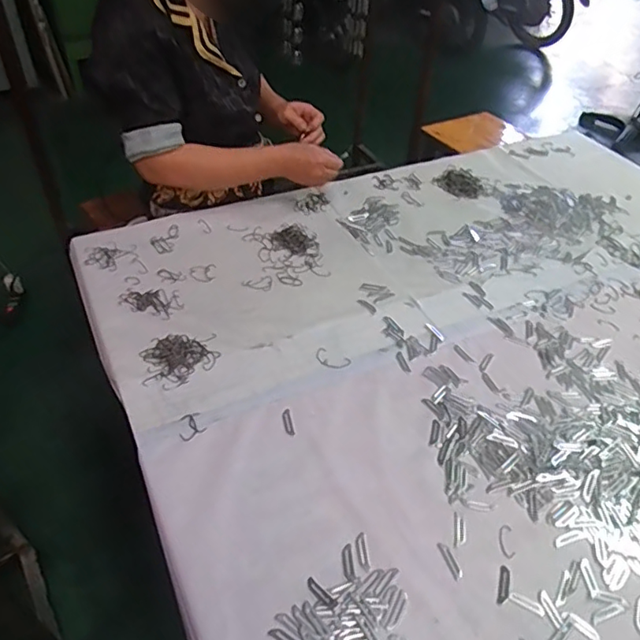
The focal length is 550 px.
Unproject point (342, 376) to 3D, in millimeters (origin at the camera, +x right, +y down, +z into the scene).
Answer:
(31, 78, 764)

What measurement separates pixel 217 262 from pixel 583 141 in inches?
40.88

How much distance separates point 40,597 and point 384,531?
3.011 feet

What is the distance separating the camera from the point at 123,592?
4.484ft

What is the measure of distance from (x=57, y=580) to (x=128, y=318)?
35.05 inches

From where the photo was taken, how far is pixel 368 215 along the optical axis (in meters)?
1.072

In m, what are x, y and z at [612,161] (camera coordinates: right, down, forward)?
(0.699, -0.378, 1.316)

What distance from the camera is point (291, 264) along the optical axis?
3.113 ft

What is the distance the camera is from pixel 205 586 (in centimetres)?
56.0

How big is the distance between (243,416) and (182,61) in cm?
65.1

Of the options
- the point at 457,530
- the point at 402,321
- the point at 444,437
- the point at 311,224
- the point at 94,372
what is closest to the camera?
the point at 457,530

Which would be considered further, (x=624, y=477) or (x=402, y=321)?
(x=402, y=321)

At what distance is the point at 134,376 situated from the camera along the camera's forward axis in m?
0.742

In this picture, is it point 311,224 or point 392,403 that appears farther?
point 311,224

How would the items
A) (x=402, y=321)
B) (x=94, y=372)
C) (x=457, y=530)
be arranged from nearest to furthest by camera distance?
(x=457, y=530)
(x=402, y=321)
(x=94, y=372)

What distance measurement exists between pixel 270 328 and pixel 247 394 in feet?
0.432

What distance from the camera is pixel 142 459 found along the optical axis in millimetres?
648

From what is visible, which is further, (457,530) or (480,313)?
(480,313)

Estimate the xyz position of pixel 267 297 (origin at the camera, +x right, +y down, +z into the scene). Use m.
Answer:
(-0.084, -0.036, 0.885)

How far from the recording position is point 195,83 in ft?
3.234

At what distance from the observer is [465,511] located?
62.9cm

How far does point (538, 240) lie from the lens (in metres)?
1.044

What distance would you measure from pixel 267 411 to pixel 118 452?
890 mm
